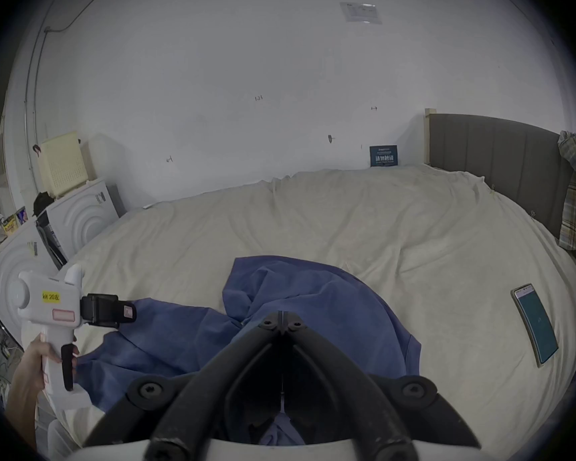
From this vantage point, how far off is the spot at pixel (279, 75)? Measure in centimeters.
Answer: about 77.3cm
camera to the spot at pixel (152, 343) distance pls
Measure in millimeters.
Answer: about 208mm
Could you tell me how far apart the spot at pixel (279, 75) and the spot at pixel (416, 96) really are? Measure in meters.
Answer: about 0.789m
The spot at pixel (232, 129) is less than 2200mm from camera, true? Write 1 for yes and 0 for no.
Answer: 1
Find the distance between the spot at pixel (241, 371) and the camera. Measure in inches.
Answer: about 2.2in
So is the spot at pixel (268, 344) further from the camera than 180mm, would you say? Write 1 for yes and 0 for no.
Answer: 0
